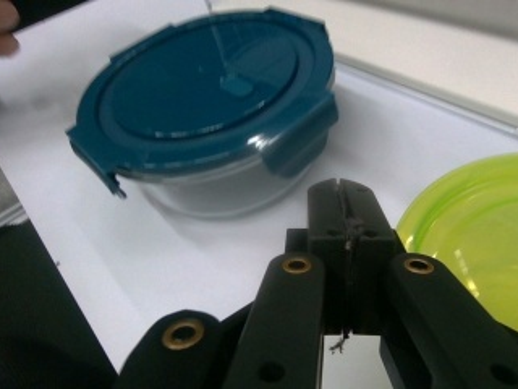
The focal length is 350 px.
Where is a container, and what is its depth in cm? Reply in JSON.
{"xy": [208, 114], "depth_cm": 17.3}
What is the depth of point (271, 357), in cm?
4.9
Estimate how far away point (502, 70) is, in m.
0.243
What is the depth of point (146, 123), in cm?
17.8
